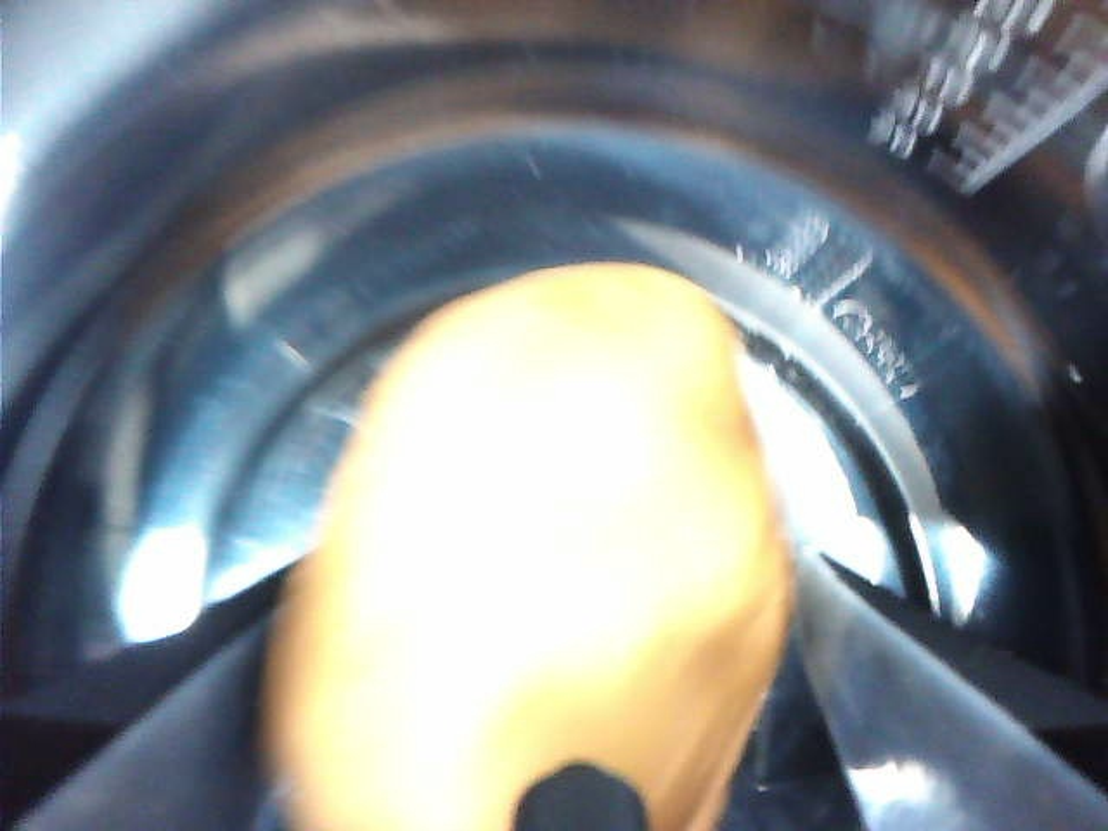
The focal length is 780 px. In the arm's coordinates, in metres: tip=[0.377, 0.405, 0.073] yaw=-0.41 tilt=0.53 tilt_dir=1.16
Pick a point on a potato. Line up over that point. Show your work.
Potato: at (528, 554)
Spot straight below the gripper: (567, 563)
Offset right in the picture ≈ -0.005 m
Offset up in the picture ≈ 0.002 m
Picture right, in the arm's axes = (cos(yaw), sin(yaw)) = (cos(-0.41), sin(-0.41)) = (0.917, -0.399)
Picture up, in the arm's axes = (-sin(yaw), cos(yaw)) = (0.399, 0.917)
Move = offset right × picture right + offset up × picture up = -0.005 × (0.917, -0.399) + 0.002 × (0.399, 0.917) = (-0.004, 0.004) m
New position = tip + move = (0.377, 0.405) + (-0.004, 0.004) = (0.373, 0.409) m
Length of the move = √((-0.004)² + 0.004²) = 0.006 m
Lined up to begin with (within 0.02 m)? 0.006 < 0.02, so yes
